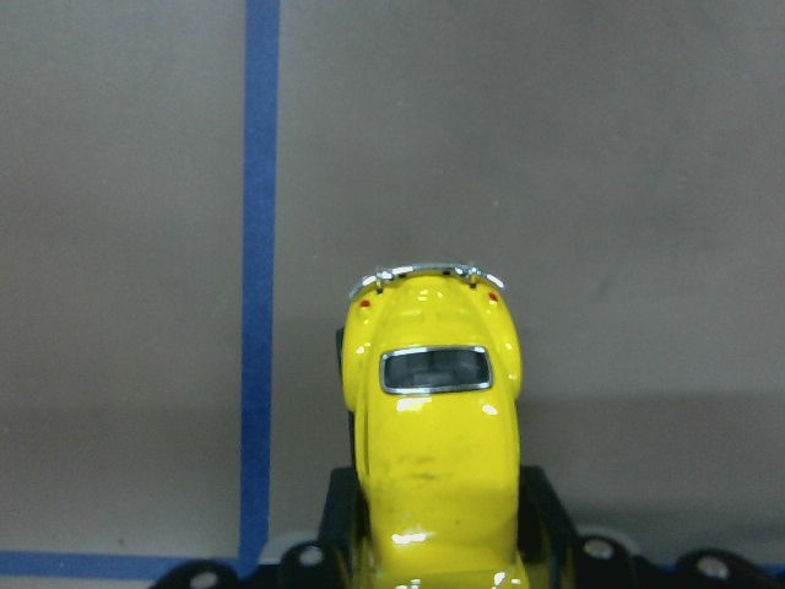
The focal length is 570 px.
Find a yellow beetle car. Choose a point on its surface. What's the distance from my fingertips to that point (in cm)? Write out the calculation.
Where the fingertips would meet: pixel (438, 503), depth ≈ 16.0 cm
Yellow beetle car: pixel (432, 368), depth ≈ 13.5 cm
Ahead = object depth - fingertip depth = 13.5 - 16.0 = -2.5 cm
Right of the fingertips ≈ -0.3 cm
Down from the fingertips ≈ -4.1 cm
Distance = sqrt(ahead^2 + right^2 + down^2) = sqrt((-2.5)^2 + (-0.3)^2 + (-4.1)^2) = 4.8 cm
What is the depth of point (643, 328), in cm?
19.3
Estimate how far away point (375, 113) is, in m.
0.178
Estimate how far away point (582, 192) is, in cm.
18.4
